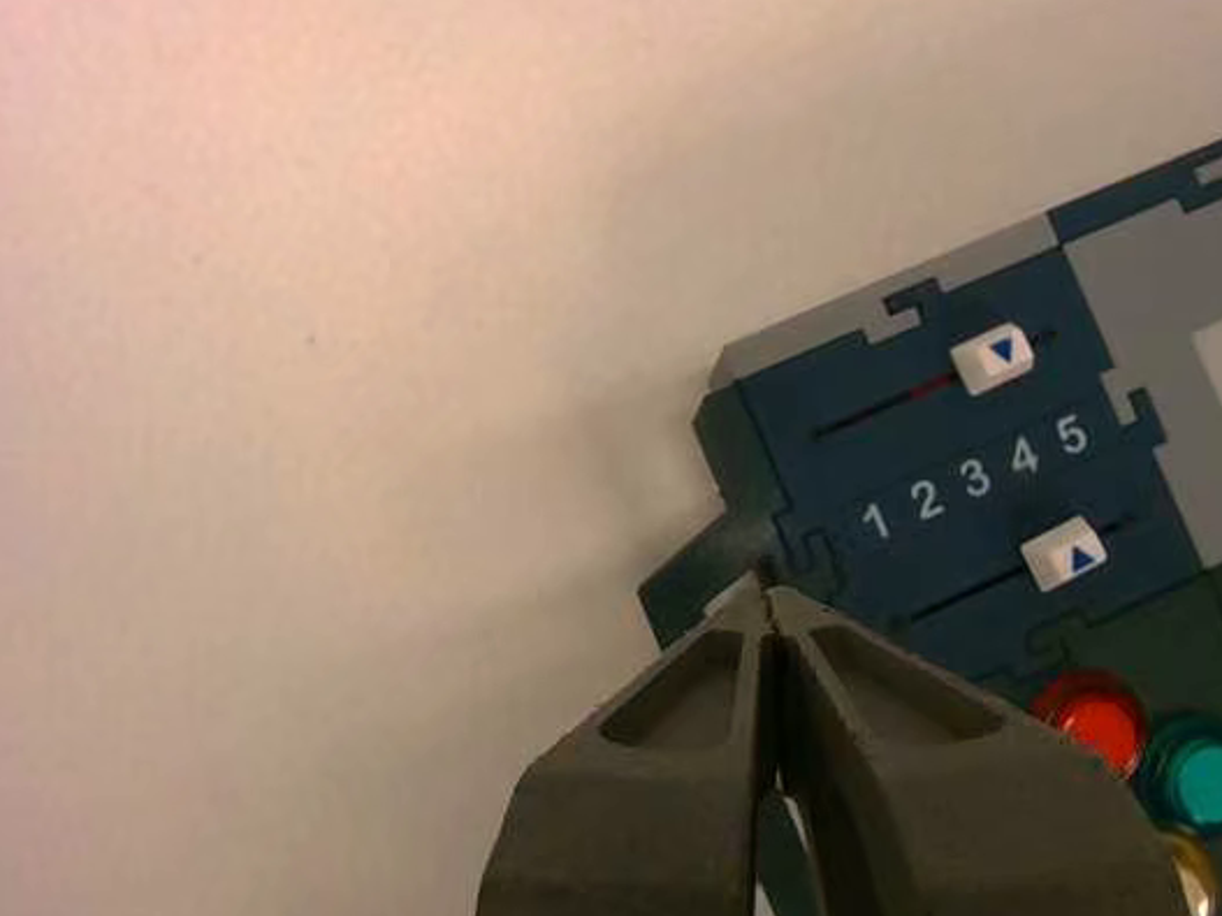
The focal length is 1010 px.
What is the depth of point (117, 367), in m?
0.351
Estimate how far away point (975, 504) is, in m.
0.274
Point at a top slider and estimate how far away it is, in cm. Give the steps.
Position in the image: (995, 355)
Edges: (959, 374), (1029, 342)
Span in pixels = sqrt((1029 - 959)^2 + (374 - 342)^2) = 77 px
True span ≈ 2.0 cm
Distance = focal length * true span / span in pixels = 1010 * 2.0 / 77 = 26.2 cm
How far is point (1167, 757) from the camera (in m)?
0.270
